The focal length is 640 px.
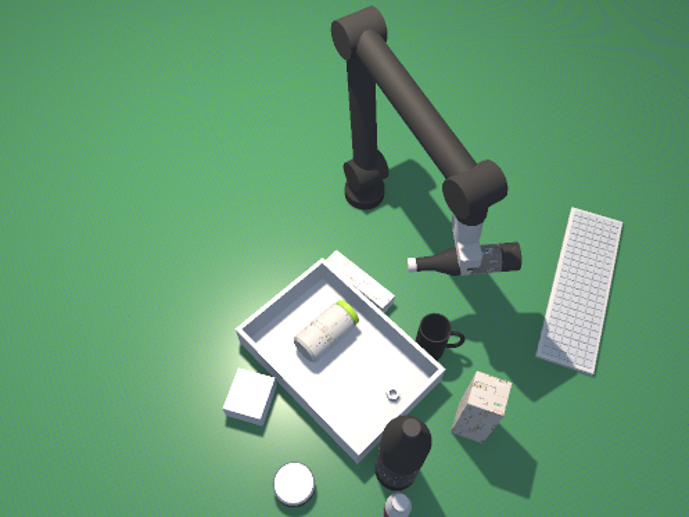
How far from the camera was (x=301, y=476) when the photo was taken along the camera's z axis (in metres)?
1.27

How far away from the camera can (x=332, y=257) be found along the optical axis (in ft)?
5.01

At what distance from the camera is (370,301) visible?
1482 millimetres

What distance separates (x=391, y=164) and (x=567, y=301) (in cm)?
57.6

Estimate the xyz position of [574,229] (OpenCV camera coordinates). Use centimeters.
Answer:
(57.5, -7.2, 160.5)

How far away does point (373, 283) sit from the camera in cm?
149.3

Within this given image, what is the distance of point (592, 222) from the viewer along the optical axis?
1.62 meters

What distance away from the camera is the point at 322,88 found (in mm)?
1861

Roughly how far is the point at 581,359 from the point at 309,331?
2.004ft

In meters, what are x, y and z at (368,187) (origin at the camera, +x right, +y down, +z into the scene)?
(0.059, -0.175, 1.599)

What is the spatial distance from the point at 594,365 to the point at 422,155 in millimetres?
697

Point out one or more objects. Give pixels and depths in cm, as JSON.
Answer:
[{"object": "box", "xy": [481, 406], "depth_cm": 118.4}, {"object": "mug", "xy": [437, 331], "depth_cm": 144.1}, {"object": "jar", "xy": [326, 330], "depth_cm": 139.3}, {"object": "bottle", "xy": [397, 509], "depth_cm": 115.2}]

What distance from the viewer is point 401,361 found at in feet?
4.71

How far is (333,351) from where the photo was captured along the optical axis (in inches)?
56.90
